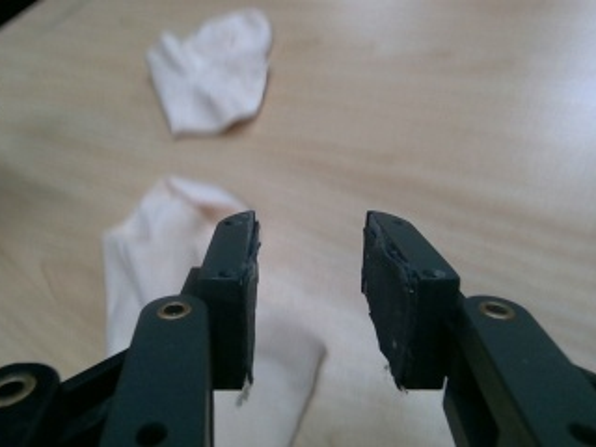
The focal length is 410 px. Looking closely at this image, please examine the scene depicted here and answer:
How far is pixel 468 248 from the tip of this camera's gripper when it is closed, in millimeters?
91

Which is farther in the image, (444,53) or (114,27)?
(114,27)

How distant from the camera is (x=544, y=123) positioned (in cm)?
20.5

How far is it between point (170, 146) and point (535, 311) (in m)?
0.21

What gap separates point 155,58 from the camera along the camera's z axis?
28.3 cm

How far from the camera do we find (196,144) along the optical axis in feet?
0.81

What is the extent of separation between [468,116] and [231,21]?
0.641 feet

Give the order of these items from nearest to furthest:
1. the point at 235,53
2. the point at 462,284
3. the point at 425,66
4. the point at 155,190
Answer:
the point at 462,284, the point at 155,190, the point at 425,66, the point at 235,53

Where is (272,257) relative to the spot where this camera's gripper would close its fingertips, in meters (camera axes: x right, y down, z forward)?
(-0.015, 0.010, 0.076)

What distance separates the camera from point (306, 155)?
22.3 centimetres

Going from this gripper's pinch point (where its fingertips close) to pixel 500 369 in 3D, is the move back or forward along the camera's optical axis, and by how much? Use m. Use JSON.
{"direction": "back", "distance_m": 0.056}

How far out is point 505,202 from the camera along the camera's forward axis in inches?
7.20

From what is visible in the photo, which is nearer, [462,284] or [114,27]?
[462,284]

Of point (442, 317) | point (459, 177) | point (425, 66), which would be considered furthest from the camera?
point (425, 66)

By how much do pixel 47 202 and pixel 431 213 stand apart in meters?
0.22

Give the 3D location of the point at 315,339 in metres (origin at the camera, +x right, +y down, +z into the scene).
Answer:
(0.007, 0.046, 0.162)

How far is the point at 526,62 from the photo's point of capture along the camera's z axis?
23.4 centimetres

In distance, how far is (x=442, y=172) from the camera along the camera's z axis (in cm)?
19.9

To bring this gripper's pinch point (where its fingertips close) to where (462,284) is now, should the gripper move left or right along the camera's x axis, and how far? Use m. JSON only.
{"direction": "right", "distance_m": 0.062}

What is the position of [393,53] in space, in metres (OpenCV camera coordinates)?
(0.061, -0.110, 0.263)

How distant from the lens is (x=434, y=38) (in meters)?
0.27

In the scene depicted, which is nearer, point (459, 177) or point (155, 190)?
point (459, 177)

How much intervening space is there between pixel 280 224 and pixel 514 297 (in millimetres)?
104

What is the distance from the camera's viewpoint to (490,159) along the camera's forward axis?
199mm

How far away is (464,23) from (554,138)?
0.12 meters

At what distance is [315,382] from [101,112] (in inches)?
9.79

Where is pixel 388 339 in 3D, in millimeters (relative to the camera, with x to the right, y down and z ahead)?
(19, 24, 85)
